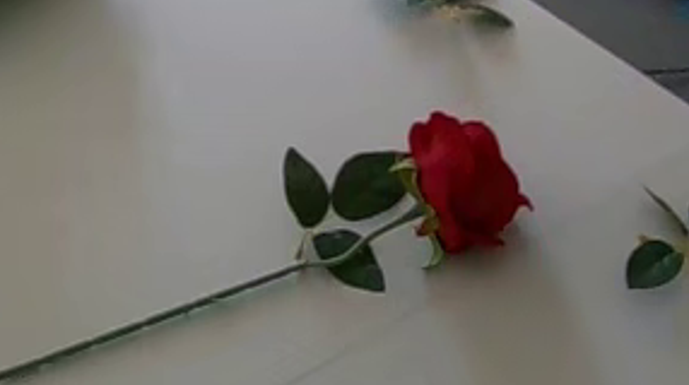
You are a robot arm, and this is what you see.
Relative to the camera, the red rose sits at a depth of 56.8 centimeters.
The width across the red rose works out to 5.4 centimeters.
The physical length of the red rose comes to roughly 9.0 centimeters.
